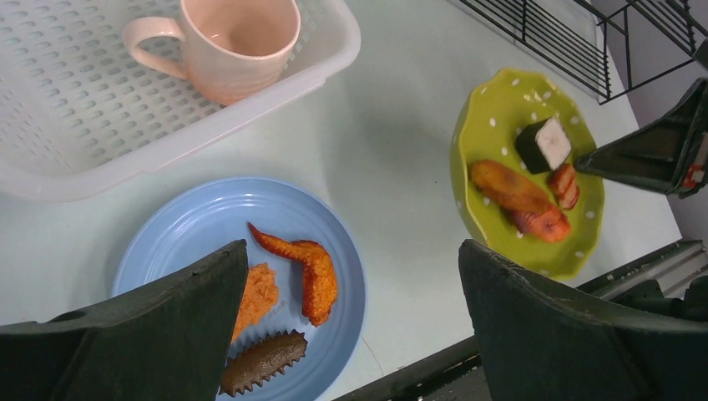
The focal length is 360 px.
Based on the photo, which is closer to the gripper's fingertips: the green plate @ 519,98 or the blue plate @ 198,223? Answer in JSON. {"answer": "blue plate"}
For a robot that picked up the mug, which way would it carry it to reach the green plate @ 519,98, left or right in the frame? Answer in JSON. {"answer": "right"}
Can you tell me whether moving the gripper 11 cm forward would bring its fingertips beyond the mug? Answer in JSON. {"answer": false}
